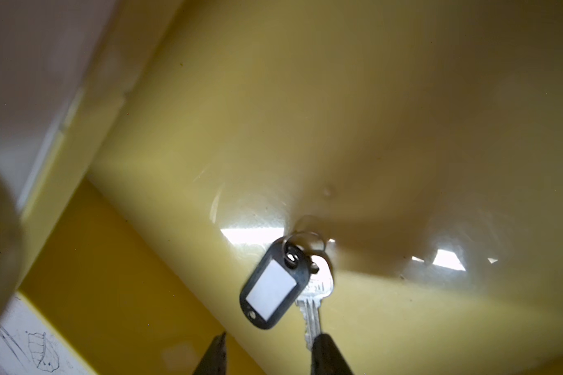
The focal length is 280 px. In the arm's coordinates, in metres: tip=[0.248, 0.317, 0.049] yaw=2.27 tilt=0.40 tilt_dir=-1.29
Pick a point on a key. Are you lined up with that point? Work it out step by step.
Key: pixel (317, 290)
Where the gripper would land: (300, 294)
Gap right in the picture ~ 0.006 m
Gap up in the picture ~ 0.000 m
Picture right, in the arm's axes = (cos(yaw), sin(yaw)) = (cos(2.27), sin(2.27)) = (-0.644, 0.765)
Picture up, in the arm's axes = (-sin(yaw), cos(yaw)) = (-0.765, -0.644)
Move = gap right * picture right + gap up * picture up = 0.006 * (-0.644, 0.765) + 0.000 * (-0.765, -0.644) = (-0.004, 0.005) m
Goal = tip + move = (0.248, 0.317) + (-0.004, 0.005) = (0.244, 0.322) m
Length of the move = sqrt((-0.004)**2 + 0.005**2) = 0.006 m
Lined up (within 0.02 m)? 0.006 < 0.02, so yes
